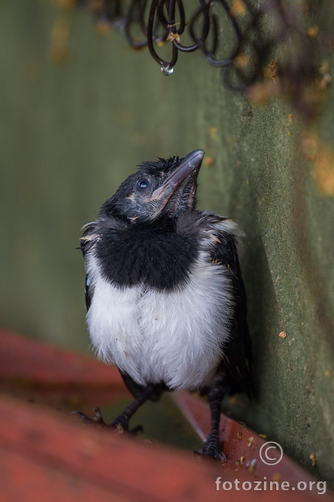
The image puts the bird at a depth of 36.2 centimetres.
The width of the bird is 8.4 centimetres.
